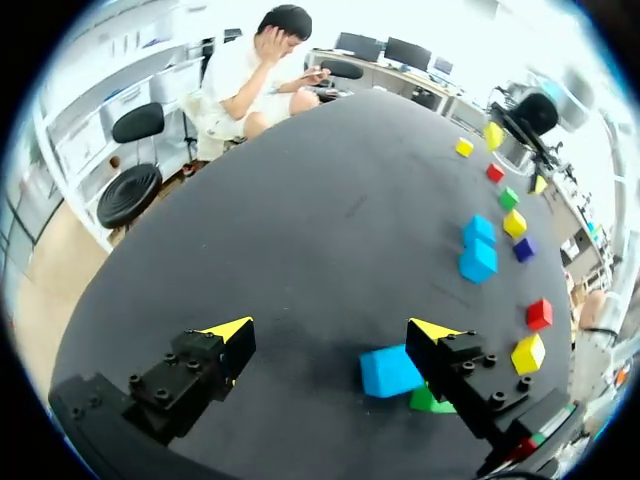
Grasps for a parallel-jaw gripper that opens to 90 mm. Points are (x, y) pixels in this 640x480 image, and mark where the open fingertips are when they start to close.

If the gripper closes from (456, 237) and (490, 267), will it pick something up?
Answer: Yes

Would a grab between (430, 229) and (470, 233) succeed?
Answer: No

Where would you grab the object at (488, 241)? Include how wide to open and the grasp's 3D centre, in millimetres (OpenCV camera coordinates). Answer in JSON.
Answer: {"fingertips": [[455, 220], [492, 276]], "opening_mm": 82, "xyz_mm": [171, 3, 207]}

